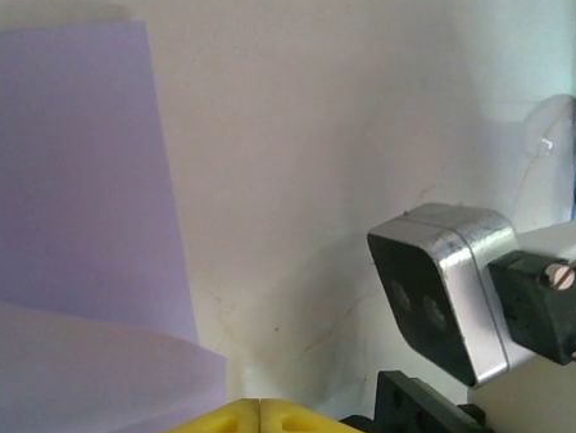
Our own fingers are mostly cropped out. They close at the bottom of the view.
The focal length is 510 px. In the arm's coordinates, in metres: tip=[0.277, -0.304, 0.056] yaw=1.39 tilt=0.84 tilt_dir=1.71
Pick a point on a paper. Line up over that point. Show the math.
Paper: pixel (4, 168)
Going straight down, the gripper lands at: (143, 363)
Gap right in the image: about -0.027 m
Gap up in the image: about 0.047 m
Image right, in the arm's axes = (cos(yaw), sin(yaw)) = (cos(1.39), sin(1.39)) = (0.180, 0.984)
Image up, in the arm's axes = (-sin(yaw), cos(yaw)) = (-0.984, 0.180)
Move = gap right * image right + gap up * image up = -0.027 * (0.180, 0.984) + 0.047 * (-0.984, 0.180) = (-0.051, -0.018) m
Goal = tip + move = (0.277, -0.304) + (-0.051, -0.018) = (0.226, -0.322) m
Distance to move = sqrt((-0.051)^2 + (-0.018)^2) = 0.054 m
Already lined up (within 0.02 m)? 0.054 >= 0.02, so no
